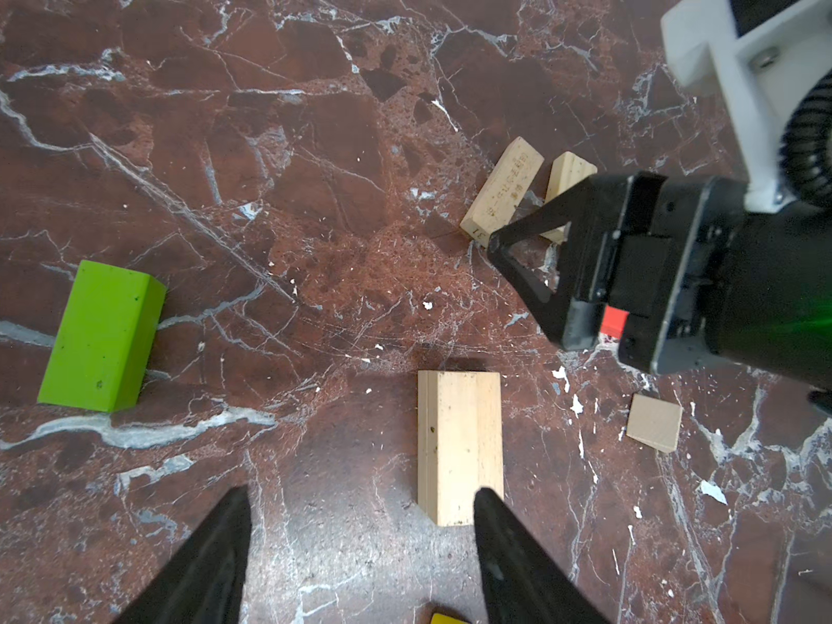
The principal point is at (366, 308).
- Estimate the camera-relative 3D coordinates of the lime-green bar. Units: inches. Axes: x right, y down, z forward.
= (-4.8, 1.0, 6.2)
